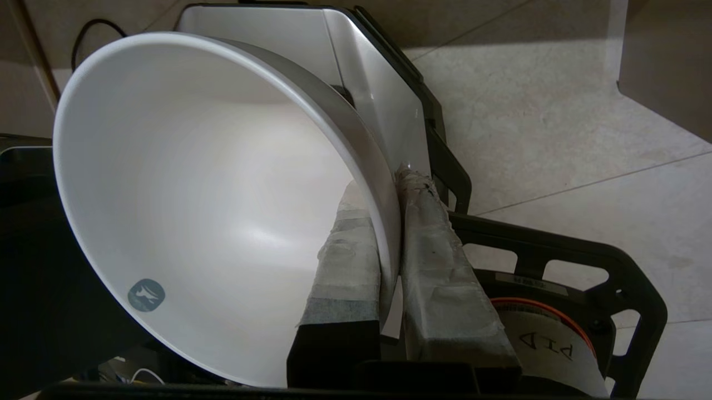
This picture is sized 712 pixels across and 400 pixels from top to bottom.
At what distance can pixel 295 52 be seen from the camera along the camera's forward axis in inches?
18.40

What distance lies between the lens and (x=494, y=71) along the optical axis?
24.15 inches

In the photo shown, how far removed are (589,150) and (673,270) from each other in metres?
0.29

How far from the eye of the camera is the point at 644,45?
1.428 ft

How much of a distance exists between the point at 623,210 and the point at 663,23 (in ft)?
1.17

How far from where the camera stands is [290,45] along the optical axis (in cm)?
46.5

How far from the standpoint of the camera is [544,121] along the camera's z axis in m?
0.62

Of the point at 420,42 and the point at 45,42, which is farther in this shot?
the point at 45,42

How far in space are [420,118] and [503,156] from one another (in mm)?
280

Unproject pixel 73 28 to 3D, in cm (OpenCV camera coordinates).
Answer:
(-69.9, -42.2, 86.4)

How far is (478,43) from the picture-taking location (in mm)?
604

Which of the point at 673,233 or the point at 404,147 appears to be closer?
the point at 404,147

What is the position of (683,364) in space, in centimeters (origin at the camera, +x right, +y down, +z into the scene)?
(66.8, 33.8, 73.1)

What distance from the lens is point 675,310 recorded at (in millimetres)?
689

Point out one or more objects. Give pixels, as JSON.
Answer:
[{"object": "dish", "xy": [195, 183]}]

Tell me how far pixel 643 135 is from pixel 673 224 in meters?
0.18

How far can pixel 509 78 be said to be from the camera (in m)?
0.61

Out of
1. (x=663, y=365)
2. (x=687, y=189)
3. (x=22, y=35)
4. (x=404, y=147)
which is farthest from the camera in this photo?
(x=22, y=35)
